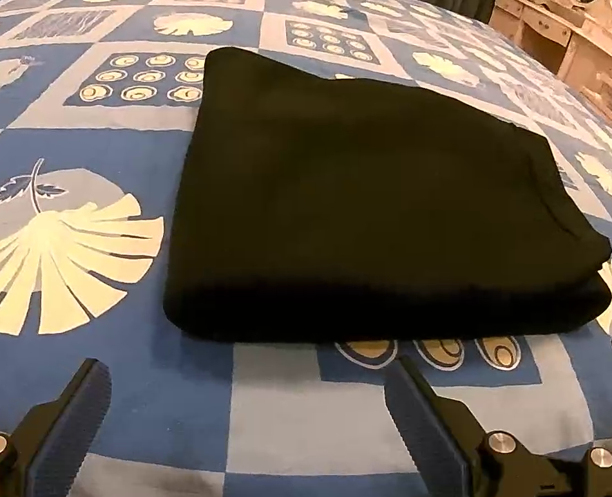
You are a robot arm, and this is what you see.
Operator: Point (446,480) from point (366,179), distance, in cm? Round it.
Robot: About 17 cm
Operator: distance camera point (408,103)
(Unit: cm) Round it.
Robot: About 28 cm
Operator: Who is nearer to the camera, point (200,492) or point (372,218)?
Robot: Point (200,492)
